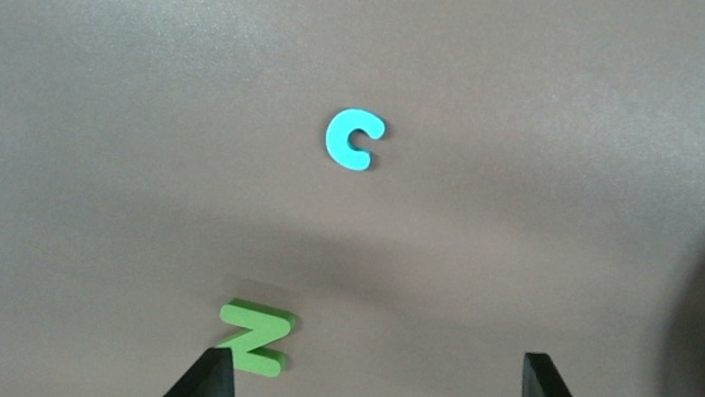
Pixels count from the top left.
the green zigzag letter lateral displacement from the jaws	5.7 cm to the left
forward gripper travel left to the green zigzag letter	5.3 cm
